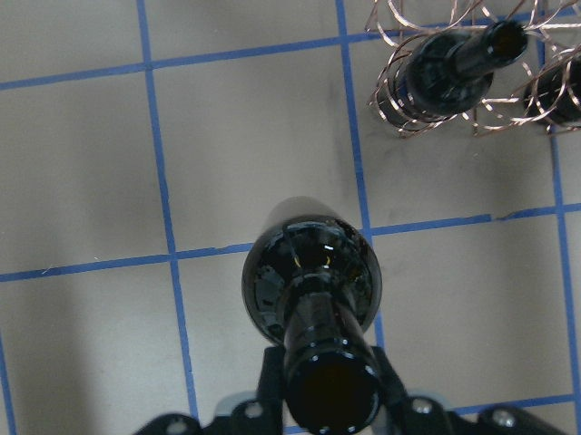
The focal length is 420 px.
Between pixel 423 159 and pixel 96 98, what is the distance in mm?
409

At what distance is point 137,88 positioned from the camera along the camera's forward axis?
515 mm

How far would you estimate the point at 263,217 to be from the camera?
51.9 cm

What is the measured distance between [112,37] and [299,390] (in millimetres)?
526

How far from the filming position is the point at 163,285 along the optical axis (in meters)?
0.525

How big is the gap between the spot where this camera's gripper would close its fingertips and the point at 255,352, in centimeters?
38.9

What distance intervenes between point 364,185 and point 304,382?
409 millimetres

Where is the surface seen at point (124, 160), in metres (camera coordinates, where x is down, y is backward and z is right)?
(-0.067, -0.520, -0.212)

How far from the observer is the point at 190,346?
1.733ft

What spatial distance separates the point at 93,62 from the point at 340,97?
1.006ft

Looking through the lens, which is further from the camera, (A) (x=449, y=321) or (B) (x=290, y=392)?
(A) (x=449, y=321)

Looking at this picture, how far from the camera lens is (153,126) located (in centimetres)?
51.7

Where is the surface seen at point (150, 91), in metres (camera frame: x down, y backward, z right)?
(-0.151, -0.515, -0.179)

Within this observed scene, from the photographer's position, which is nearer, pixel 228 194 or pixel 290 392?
pixel 290 392

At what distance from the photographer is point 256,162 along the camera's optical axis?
1.693ft

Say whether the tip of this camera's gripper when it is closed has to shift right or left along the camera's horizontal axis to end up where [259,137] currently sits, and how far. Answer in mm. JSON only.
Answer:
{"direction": "left", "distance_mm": 56}

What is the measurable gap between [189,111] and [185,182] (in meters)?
0.087

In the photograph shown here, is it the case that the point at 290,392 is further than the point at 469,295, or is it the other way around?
the point at 469,295

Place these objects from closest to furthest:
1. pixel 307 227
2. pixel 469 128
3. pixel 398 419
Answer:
pixel 398 419
pixel 307 227
pixel 469 128

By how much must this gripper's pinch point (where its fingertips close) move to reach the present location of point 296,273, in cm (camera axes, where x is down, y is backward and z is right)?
(-3.4, -2.4, -1.1)

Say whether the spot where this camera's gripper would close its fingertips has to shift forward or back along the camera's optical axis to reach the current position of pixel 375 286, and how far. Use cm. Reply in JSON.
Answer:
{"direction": "forward", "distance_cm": 4.4}

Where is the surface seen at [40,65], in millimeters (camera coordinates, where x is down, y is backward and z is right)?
(-185, -517, -316)

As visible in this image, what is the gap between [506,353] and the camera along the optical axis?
0.519 metres

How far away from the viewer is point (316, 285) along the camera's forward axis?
171mm

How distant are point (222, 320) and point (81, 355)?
188 mm

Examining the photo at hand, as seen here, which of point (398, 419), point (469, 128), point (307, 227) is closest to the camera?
point (398, 419)

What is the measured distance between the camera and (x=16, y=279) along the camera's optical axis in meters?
0.530
